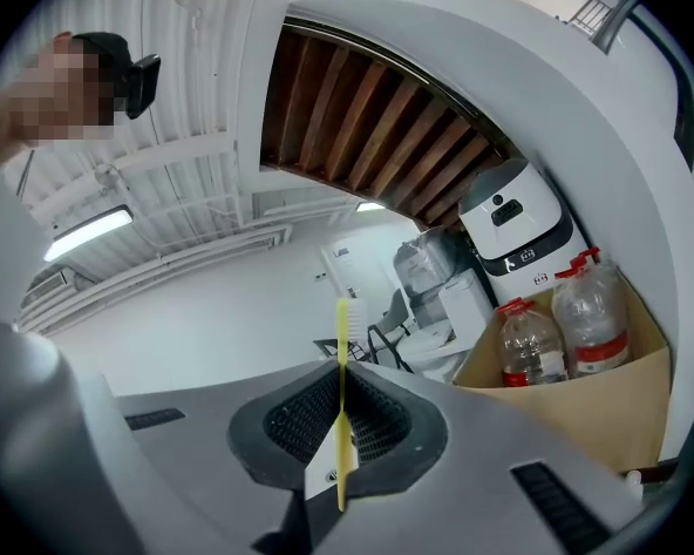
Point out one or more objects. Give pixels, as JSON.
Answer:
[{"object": "toothbrush", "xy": [342, 391]}]

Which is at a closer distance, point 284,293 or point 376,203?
point 376,203

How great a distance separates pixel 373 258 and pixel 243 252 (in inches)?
93.13

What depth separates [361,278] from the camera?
10.609 ft

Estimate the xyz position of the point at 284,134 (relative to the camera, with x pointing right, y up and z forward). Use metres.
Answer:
(-0.555, 1.285, 1.275)

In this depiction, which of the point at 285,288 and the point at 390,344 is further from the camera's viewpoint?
the point at 285,288

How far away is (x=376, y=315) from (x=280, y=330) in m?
1.623

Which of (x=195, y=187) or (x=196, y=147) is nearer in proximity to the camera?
(x=196, y=147)

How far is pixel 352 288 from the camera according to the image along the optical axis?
3.087 meters

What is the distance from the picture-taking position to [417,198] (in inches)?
77.18

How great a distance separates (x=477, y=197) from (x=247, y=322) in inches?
108.46

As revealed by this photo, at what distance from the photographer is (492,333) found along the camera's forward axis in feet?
2.030

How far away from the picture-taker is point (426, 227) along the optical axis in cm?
221.6

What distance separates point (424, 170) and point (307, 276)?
2.206m

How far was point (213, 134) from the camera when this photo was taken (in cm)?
103.8

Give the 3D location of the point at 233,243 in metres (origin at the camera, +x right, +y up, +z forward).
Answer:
(-1.548, 0.465, 2.150)

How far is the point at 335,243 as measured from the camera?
3.317m

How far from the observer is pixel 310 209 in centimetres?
245.4
